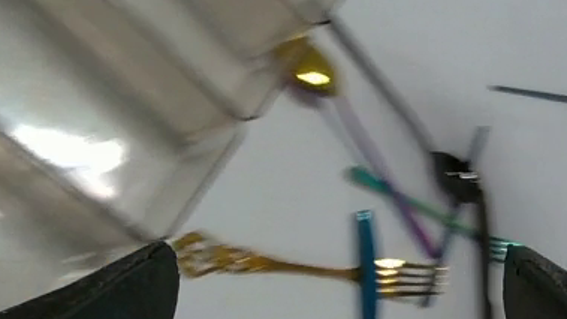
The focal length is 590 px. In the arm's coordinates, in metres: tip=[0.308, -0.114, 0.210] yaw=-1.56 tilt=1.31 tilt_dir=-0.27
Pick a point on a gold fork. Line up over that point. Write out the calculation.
Gold fork: at (295, 265)
Spot straight below the gripper: (55, 309)
Error right in the picture ≈ 0.140 m
Error up in the picture ≈ 0.039 m
Picture right, in the arm's axes = (cos(yaw), sin(yaw)) = (cos(-1.56), sin(-1.56)) = (0.011, -1.000)
Picture up, in the arm's axes = (-sin(yaw), cos(yaw)) = (1.000, 0.011)
Move = error right × picture right + error up × picture up = 0.140 × (0.011, -1.000) + 0.039 × (1.000, 0.011) = (0.041, -0.140) m
New position = tip + move = (0.308, -0.114) + (0.041, -0.140) = (0.349, -0.254) m
Length of the move = √(0.041² + (-0.140)²) = 0.146 m
Lined up before moving (within 0.02 m)? 0.146 ≥ 0.02, so no
